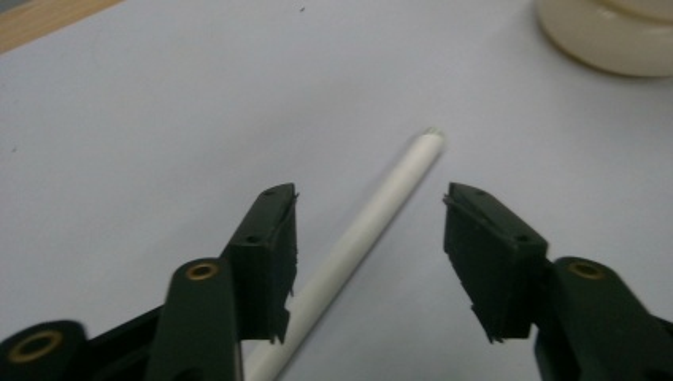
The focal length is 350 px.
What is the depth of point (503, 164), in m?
0.17
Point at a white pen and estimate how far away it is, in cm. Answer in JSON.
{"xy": [373, 218], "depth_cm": 14.9}
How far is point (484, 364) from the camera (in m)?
0.13
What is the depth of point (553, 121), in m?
0.18
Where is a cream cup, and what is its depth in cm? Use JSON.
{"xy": [611, 35], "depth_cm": 16.5}
